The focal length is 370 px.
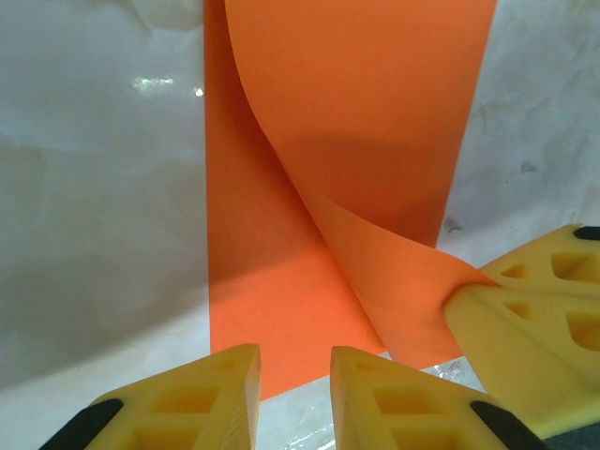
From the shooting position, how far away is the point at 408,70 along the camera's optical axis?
4.51 inches

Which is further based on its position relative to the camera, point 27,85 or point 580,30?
point 580,30

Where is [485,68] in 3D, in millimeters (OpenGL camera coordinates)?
(70, 58, -133)

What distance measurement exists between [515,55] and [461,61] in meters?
0.032

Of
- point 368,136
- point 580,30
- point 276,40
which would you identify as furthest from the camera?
point 580,30

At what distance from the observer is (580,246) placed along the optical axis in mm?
94

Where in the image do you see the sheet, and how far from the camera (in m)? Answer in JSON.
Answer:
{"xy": [271, 281], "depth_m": 0.115}

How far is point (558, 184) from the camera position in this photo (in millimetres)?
192

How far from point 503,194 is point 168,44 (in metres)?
0.155

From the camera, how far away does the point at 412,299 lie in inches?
4.04

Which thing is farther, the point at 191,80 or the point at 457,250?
the point at 457,250

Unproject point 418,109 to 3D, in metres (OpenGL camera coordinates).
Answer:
(0.041, 0.040, -0.122)

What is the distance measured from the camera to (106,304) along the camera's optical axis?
9.3 cm

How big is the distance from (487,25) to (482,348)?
10.8 centimetres

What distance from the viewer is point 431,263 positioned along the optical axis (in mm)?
93

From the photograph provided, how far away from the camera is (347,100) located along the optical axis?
0.107 meters

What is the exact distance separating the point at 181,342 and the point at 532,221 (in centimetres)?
18.3

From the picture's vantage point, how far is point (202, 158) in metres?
0.092
